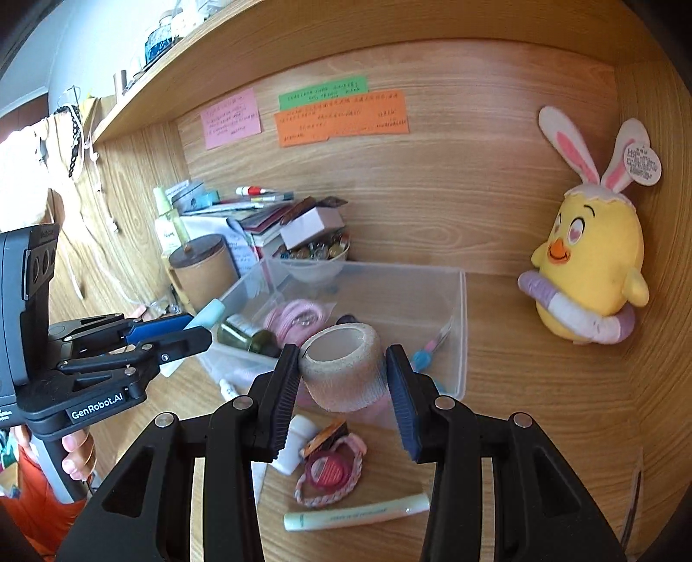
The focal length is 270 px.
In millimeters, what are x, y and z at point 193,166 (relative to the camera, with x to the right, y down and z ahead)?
(-321, -262, 475)

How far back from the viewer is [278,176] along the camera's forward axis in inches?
16.72

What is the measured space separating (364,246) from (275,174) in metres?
0.20

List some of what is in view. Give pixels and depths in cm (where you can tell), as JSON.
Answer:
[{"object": "beige bandage roll", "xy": [342, 366], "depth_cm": 10.4}, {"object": "red compact", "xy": [329, 471], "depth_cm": 17.1}, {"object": "yellow chick plush", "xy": [588, 276]}, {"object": "pale tube", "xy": [358, 511], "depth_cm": 14.2}]

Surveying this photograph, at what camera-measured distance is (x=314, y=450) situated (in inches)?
7.03

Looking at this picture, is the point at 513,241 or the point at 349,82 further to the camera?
the point at 513,241

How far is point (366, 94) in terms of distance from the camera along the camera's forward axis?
11.57 inches

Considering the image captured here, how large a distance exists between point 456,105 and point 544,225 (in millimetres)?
203

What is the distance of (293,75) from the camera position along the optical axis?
30.5 cm

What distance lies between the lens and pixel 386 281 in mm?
307

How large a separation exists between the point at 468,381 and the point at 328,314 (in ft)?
0.54

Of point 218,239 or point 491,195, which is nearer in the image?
point 491,195

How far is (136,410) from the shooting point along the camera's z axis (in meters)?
0.24

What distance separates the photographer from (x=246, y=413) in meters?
0.07

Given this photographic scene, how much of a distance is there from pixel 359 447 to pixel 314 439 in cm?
3.7

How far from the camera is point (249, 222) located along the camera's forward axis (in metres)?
0.36

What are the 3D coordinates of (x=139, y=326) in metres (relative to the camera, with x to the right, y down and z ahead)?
(-0.145, 0.028, 0.151)

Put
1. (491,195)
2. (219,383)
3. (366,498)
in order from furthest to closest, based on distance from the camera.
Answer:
1. (491,195)
2. (219,383)
3. (366,498)
